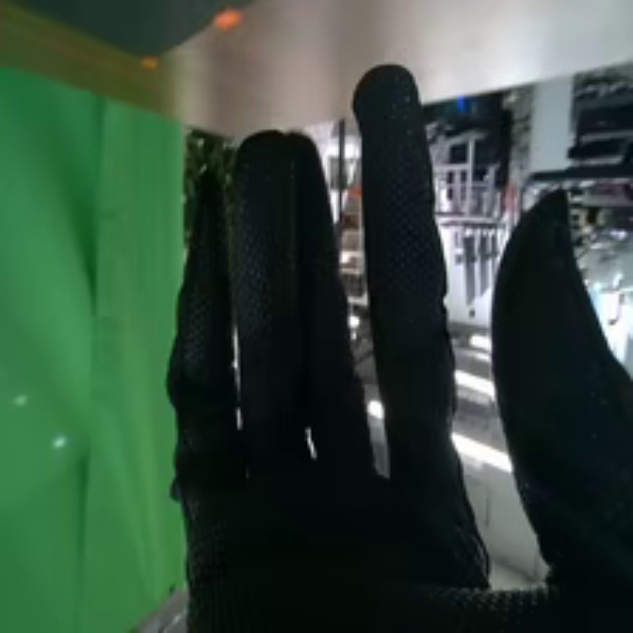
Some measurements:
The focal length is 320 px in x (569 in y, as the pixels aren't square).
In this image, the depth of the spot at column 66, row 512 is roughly 106 cm.
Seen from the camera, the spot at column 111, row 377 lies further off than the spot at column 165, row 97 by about 75 cm.
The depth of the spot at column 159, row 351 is 124 cm.
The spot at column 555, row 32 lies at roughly 25 cm from the camera.
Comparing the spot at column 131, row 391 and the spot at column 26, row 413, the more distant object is the spot at column 131, row 391.
